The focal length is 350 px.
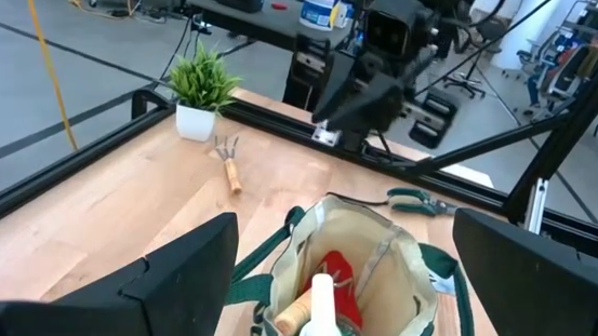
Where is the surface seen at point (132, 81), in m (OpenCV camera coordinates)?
(-1.295, -0.675, 2.746)

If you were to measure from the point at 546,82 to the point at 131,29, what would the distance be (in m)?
5.241

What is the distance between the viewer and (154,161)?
0.576 meters

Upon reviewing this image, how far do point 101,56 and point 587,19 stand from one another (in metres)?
5.731

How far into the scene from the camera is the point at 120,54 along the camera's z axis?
310.2 centimetres

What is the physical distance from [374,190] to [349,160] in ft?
0.322

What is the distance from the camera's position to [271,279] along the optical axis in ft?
0.851

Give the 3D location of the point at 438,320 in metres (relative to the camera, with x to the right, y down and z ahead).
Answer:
(0.182, 0.198, 0.451)

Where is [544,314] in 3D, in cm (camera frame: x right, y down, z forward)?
(5.1, 3.0, 7.0)

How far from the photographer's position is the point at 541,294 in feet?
0.231

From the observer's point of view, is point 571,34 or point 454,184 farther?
point 571,34

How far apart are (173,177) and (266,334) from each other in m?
0.376

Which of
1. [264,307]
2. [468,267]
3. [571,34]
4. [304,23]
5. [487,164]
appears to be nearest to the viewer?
[468,267]

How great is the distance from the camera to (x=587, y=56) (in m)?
4.190

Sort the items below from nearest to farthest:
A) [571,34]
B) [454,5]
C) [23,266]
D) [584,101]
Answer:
[454,5]
[23,266]
[584,101]
[571,34]

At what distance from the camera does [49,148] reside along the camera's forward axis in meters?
1.876

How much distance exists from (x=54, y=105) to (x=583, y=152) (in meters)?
5.292

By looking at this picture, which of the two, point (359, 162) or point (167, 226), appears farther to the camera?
point (359, 162)

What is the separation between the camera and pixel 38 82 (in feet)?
7.865

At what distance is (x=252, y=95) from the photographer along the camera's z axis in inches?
35.67

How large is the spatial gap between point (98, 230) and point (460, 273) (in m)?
0.417

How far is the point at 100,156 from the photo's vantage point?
0.547m

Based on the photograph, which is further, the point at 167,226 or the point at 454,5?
the point at 167,226
